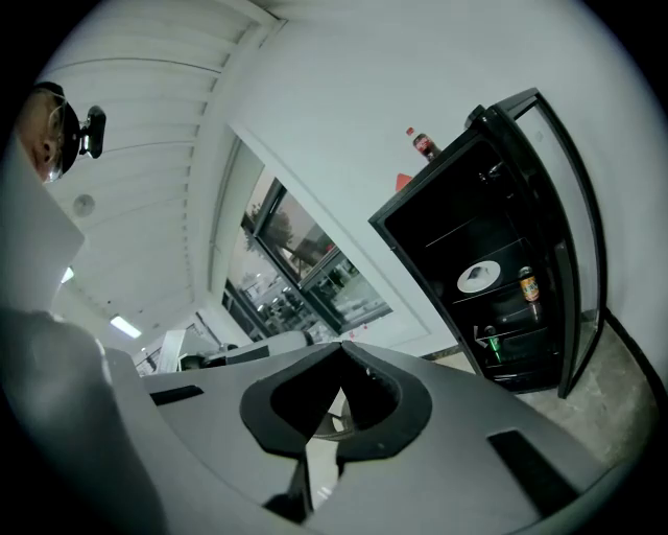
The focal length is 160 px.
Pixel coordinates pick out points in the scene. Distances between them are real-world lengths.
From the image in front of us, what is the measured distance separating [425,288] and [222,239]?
219.8 centimetres

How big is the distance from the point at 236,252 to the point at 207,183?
861 mm

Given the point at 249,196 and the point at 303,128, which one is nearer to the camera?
the point at 303,128

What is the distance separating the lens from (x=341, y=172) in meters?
0.689

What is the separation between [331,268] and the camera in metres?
1.291

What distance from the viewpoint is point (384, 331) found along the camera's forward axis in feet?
3.412

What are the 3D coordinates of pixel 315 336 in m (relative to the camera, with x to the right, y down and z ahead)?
(-0.268, 0.813, 1.695)

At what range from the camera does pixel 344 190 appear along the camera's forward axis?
0.721 metres

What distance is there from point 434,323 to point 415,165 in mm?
805

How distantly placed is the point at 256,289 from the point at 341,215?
5.336 feet

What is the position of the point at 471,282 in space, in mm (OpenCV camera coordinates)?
(393, 52, 391)

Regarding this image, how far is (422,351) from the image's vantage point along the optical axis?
91.0 centimetres

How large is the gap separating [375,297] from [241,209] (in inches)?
60.46

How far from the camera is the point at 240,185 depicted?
130.2 centimetres

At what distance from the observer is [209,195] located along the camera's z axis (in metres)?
1.415

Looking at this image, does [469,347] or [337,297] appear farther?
[337,297]

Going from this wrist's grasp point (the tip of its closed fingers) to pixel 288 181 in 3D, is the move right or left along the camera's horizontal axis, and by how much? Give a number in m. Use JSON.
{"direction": "left", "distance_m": 0.294}

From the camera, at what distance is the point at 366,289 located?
1.305 meters

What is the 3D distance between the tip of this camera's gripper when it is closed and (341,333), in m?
1.509

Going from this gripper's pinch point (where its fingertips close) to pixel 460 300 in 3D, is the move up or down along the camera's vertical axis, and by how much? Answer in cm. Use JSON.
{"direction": "down", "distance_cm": 5.6}

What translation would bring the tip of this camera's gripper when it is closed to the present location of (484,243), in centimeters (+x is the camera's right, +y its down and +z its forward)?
(50.6, -12.6, 32.2)

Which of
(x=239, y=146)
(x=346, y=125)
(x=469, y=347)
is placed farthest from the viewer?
(x=239, y=146)

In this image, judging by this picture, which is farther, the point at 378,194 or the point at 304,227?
the point at 304,227

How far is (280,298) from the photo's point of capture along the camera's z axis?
170.4 cm

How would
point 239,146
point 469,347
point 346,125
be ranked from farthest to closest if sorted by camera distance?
1. point 239,146
2. point 346,125
3. point 469,347

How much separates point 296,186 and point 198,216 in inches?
64.15

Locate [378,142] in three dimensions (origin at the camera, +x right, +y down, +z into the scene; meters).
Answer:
(0.160, -0.504, 0.546)
